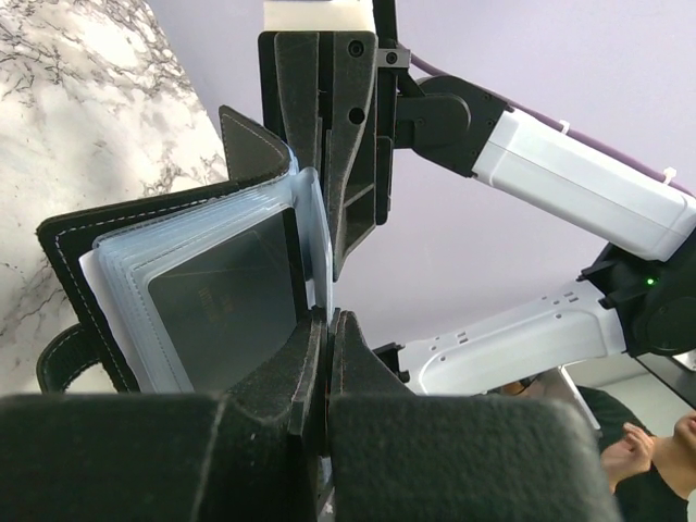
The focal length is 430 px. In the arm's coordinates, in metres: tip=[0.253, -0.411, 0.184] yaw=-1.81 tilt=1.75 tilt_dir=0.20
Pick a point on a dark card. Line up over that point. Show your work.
Dark card: pixel (231, 305)
Going straight down, the gripper lands at: (241, 353)
Offset right in the image: about -0.018 m
Offset up in the image: about 0.000 m
Image right, in the arm's axes = (cos(yaw), sin(yaw)) = (cos(-1.81), sin(-1.81)) = (-0.237, -0.972)
Image up, in the arm's axes = (-sin(yaw), cos(yaw)) = (0.972, -0.237)
Move = offset right * image right + offset up * image up = -0.018 * (-0.237, -0.972) + 0.000 * (0.972, -0.237) = (0.004, 0.017) m
Target = tip + move = (0.253, -0.411) + (0.004, 0.017) = (0.257, -0.394) m
Distance to move = sqrt(0.004^2 + 0.017^2) = 0.017 m
Lined up before moving (within 0.02 m)? 0.017 < 0.02, so yes
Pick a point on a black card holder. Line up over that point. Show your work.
Black card holder: pixel (257, 154)
Going straight down, the gripper lands at: (241, 353)
Offset right in the image: about -0.057 m (measured parallel to the ground, though from here the point appears right of the landing spot)
Offset up in the image: about 0.053 m
Image right, in the arm's axes = (cos(yaw), sin(yaw)) = (cos(-1.81), sin(-1.81)) = (-0.237, -0.972)
Image up, in the arm's axes = (-sin(yaw), cos(yaw)) = (0.972, -0.237)
Move = offset right * image right + offset up * image up = -0.057 * (-0.237, -0.972) + 0.053 * (0.972, -0.237) = (0.065, 0.043) m
Target = tip + move = (0.253, -0.411) + (0.065, 0.043) = (0.318, -0.368) m
Distance to move = sqrt(0.065^2 + 0.043^2) = 0.078 m
Lined up before moving (within 0.02 m)? 0.078 >= 0.02, so no
